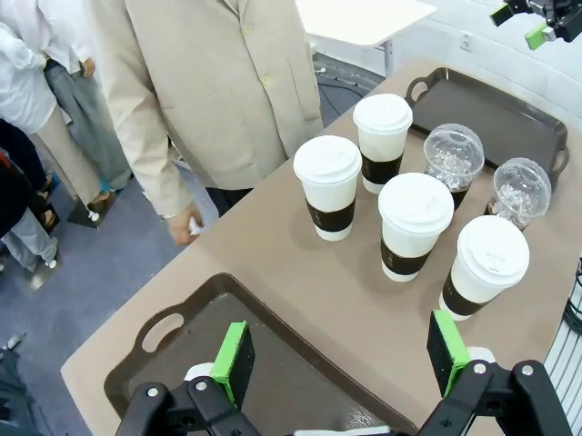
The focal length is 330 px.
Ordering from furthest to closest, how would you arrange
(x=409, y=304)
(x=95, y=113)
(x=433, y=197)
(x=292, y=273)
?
(x=95, y=113) → (x=292, y=273) → (x=409, y=304) → (x=433, y=197)

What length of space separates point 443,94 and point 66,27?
1741mm

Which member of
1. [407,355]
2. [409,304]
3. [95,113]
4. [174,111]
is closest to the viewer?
[407,355]

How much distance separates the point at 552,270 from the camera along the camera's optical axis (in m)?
0.432

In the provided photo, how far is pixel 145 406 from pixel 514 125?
84.0 centimetres

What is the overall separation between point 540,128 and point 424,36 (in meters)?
1.521

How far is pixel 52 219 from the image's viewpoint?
194.9cm

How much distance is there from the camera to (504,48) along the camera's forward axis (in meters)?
1.395

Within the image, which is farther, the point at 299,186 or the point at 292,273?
the point at 299,186

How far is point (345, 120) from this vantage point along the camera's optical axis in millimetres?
712

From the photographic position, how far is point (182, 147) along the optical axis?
27.26 inches

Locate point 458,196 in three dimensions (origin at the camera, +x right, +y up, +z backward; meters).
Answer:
(0.249, 0.039, -0.445)

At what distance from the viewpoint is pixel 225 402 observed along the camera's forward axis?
8.2 cm

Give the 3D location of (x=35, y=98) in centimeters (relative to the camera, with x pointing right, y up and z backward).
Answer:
(-128.9, 63.0, -122.5)

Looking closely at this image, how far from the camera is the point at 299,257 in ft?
1.747

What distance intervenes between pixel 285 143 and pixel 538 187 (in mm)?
518

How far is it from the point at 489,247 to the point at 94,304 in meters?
1.844

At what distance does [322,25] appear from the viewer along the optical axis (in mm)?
1066

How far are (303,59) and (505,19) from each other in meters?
0.417

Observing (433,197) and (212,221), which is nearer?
(433,197)

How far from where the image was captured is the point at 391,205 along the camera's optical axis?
0.361 meters

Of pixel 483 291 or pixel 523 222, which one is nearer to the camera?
pixel 483 291

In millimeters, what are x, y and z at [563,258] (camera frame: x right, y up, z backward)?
(481, -63, -437)
